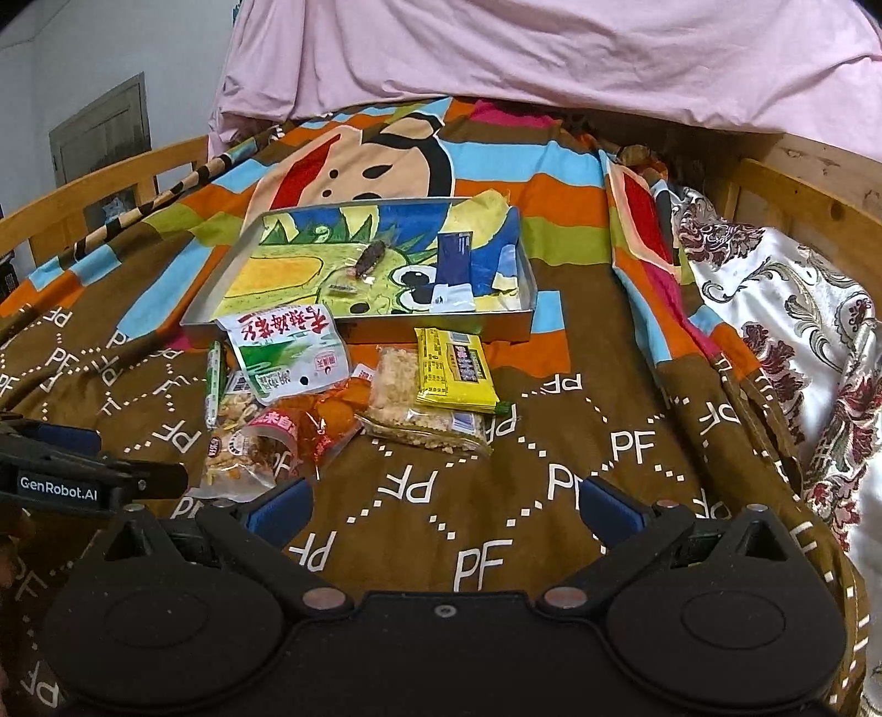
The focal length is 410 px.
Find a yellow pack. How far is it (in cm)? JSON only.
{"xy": [455, 374], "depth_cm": 27.8}
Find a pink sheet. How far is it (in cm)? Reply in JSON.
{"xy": [543, 46], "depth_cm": 52.0}
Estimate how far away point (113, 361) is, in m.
0.293
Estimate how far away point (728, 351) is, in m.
0.264
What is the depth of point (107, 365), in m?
0.288
